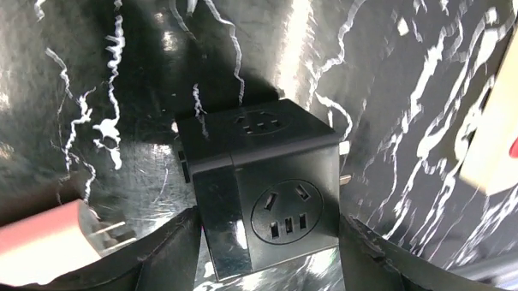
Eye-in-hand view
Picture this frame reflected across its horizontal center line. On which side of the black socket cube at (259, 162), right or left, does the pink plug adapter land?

Left

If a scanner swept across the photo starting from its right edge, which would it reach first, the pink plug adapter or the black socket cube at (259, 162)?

The black socket cube

